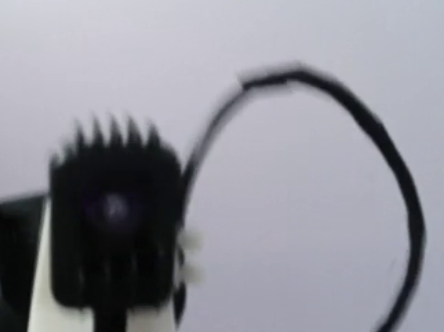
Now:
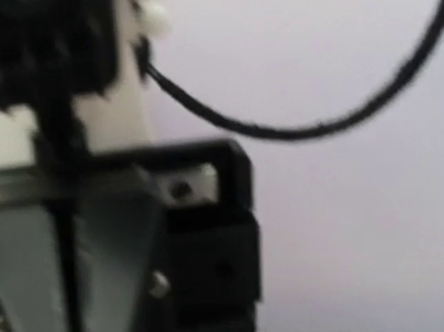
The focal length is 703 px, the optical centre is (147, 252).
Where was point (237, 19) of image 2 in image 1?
[216, 239]
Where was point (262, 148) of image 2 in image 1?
out of view
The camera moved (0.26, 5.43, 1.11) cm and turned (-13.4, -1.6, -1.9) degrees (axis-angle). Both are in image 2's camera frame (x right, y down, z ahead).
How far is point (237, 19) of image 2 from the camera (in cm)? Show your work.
Same point in image 1: (216, 239)
Lens distortion: too large to triangulate
Estimated depth ≈ 65.0 cm
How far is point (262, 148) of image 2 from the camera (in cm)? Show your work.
Same point in image 1: out of view, so can't triangulate
Estimated depth ≈ 71.3 cm
